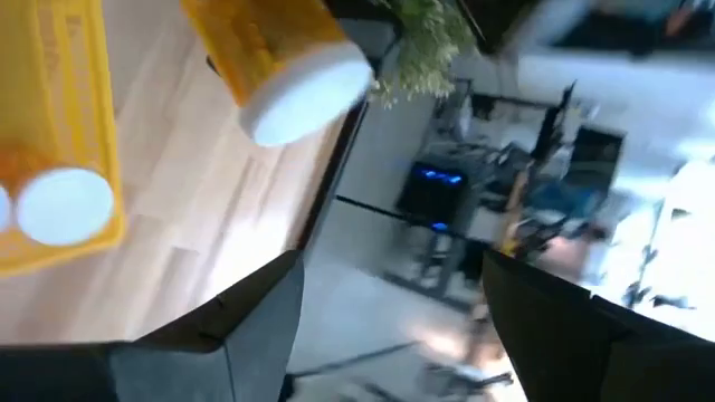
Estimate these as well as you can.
> If this photo were printed mirror-reversed across a two-page spread, which page would the yellow basket at (56, 95) be on, right or left?
right
> If this photo were printed on thin paper and viewed from the front, which side would the yellow basket at (56, 95) be on, right or left?
left
